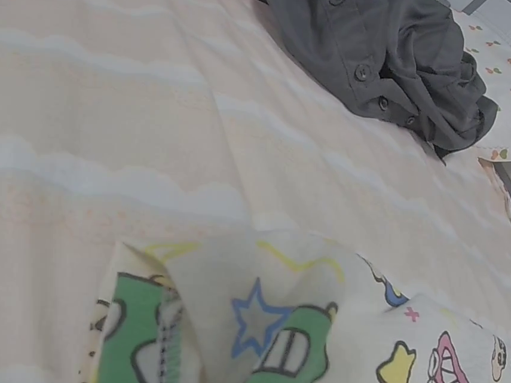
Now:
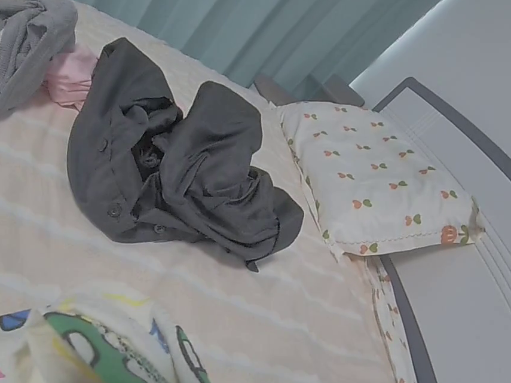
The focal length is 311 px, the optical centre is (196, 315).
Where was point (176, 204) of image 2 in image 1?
[408, 78]
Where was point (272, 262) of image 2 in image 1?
[456, 157]
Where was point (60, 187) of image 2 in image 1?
[273, 46]
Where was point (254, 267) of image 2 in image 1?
[445, 161]
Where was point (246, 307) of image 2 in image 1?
[459, 200]
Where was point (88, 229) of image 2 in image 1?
[327, 95]
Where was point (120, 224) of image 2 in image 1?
[367, 89]
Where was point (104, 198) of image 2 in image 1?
[352, 57]
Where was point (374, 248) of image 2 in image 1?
[504, 154]
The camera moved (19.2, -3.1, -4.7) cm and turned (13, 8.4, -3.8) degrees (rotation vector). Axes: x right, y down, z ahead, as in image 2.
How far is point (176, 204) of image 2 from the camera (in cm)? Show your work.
Match in image 1: (408, 78)
Lens distortion: too large to triangulate
Estimated depth ≈ 31.9 cm
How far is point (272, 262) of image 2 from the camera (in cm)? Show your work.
Match in image 1: (456, 157)
Lens distortion: too large to triangulate
Estimated depth ≈ 45.4 cm
